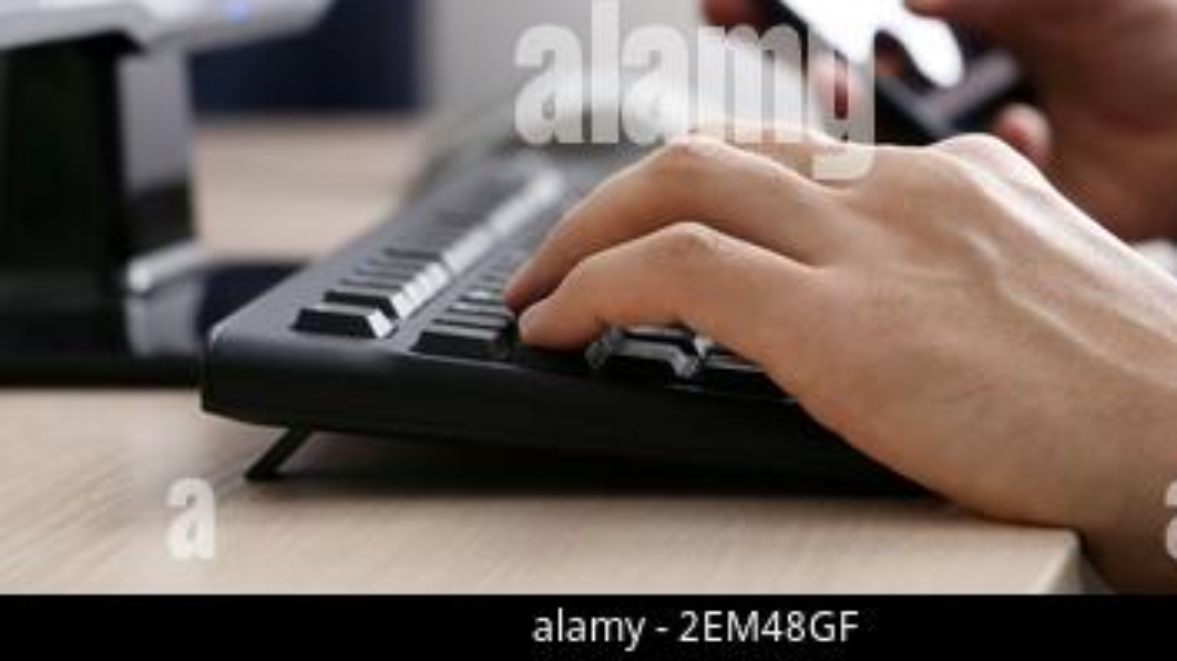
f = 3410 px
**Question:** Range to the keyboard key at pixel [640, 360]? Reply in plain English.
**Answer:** The distance between the lens and the keyboard key at pixel [640, 360] is 68.9 cm.

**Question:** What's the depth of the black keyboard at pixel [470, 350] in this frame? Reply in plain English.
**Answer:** From the viewpoint of this photo, the black keyboard at pixel [470, 350] is 69.5 cm away.

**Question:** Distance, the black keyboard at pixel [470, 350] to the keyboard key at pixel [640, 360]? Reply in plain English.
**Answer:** The estimated distance from the keyboard key at pixel [640, 360] to the black keyboard at pixel [470, 350] is 3.5 cm.

